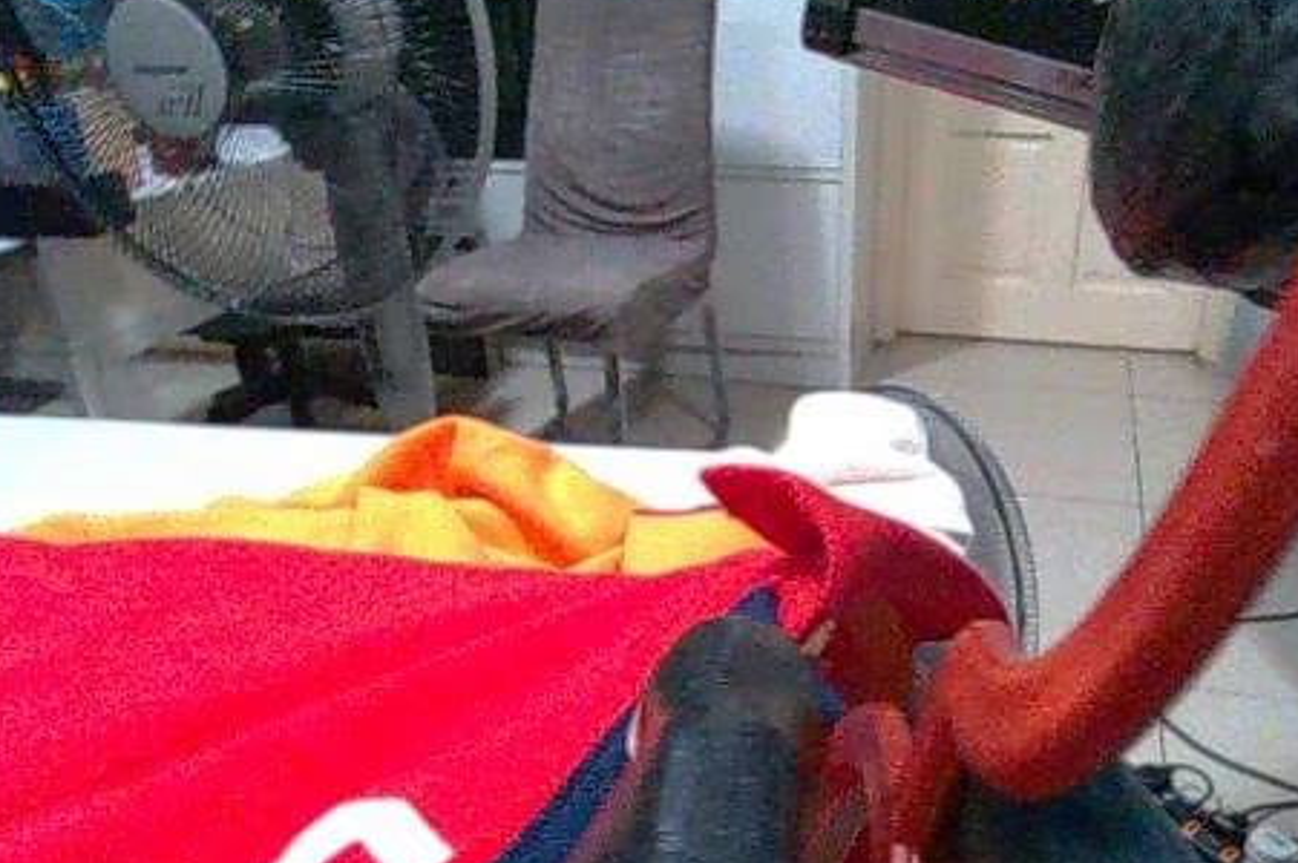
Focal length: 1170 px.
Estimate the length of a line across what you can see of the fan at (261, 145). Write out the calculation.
Real size ~ 37.4 cm
Endpoints: (44, 145), (490, 145)
Size in the image = 490 - 44 = 446 px
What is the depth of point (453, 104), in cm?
92.5
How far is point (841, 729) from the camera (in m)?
0.092
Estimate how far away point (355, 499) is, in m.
0.394
